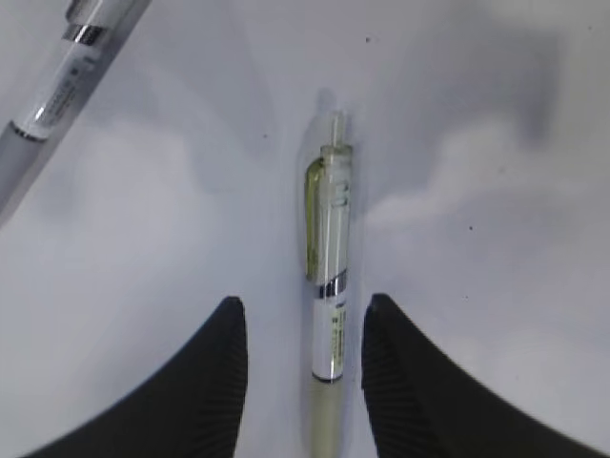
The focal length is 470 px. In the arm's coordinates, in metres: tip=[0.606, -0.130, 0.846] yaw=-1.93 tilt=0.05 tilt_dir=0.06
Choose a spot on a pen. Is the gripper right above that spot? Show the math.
Pen: pixel (329, 172)
Spot straight below the gripper: (302, 237)
Error right in the image ~ 0.010 m
Error up in the image ~ 0.023 m
Image right, in the arm's axes = (cos(yaw), sin(yaw)) = (cos(-1.93), sin(-1.93)) = (-0.352, -0.936)
Image up, in the arm's axes = (-sin(yaw), cos(yaw)) = (0.936, -0.352)
Move = error right * image right + error up * image up = 0.010 * (-0.352, -0.936) + 0.023 * (0.936, -0.352) = (0.018, -0.017) m
Goal = tip + move = (0.606, -0.130) + (0.018, -0.017) = (0.624, -0.147) m
Distance to move = sqrt(0.018**2 + (-0.017)**2) = 0.025 m
Lined up (within 0.02 m)? 0.025 >= 0.02, so no
